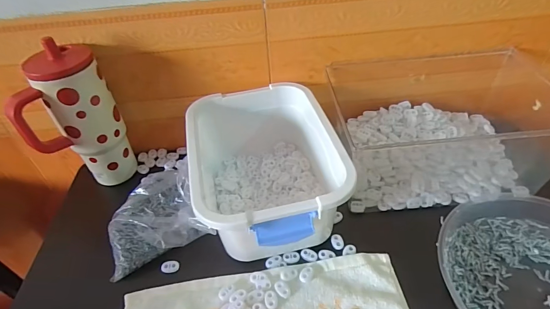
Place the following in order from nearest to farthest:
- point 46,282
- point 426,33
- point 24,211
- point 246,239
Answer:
point 246,239 < point 46,282 < point 426,33 < point 24,211

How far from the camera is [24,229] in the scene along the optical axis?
821 millimetres

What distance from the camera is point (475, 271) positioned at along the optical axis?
416 millimetres

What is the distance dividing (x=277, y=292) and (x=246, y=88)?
0.317 m

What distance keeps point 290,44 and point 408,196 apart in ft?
0.938

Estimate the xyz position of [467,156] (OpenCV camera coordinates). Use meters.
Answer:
(0.304, 0.003, 0.533)

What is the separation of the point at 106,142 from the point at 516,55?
653 mm

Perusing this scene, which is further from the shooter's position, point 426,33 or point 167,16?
point 426,33

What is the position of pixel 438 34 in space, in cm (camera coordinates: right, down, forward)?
(25.3, -18.5, 52.2)

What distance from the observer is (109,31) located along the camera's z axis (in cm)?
47.5

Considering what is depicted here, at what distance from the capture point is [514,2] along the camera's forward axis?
488mm

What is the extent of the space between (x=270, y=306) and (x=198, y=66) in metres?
0.359

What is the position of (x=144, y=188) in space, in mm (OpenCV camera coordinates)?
(-192, 50, 495)

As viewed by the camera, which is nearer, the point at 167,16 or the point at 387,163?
the point at 167,16

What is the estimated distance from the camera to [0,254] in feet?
2.503

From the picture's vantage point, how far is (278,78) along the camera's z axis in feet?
1.801

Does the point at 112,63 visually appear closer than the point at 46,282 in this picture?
No

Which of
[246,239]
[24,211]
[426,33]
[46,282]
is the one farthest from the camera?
[24,211]

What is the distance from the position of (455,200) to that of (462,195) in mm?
15

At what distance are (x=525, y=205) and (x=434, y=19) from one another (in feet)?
0.976

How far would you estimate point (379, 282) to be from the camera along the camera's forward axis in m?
0.411

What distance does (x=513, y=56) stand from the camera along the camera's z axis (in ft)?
1.765

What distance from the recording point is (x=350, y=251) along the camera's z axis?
17.59 inches
